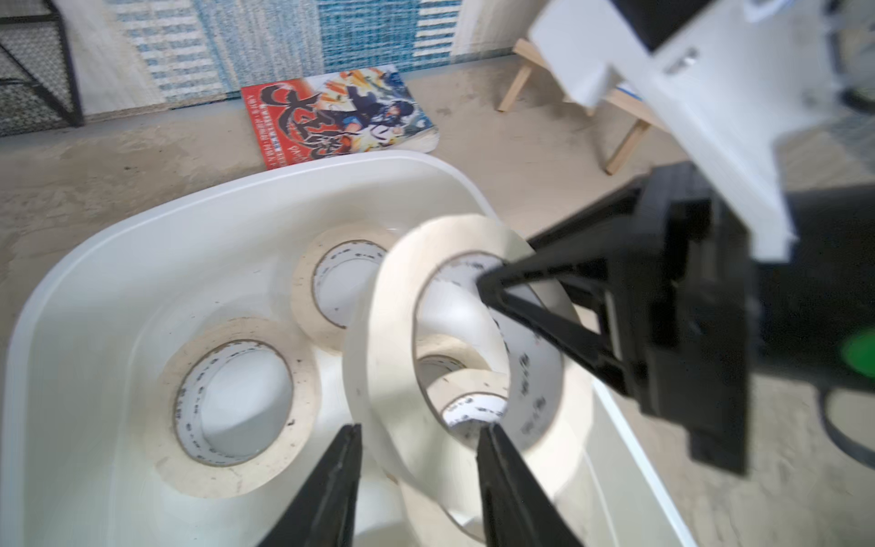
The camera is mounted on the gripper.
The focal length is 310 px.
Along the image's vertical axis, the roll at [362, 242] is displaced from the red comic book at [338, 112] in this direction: down.
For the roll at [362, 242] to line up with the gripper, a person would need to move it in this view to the right.
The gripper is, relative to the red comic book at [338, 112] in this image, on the right.
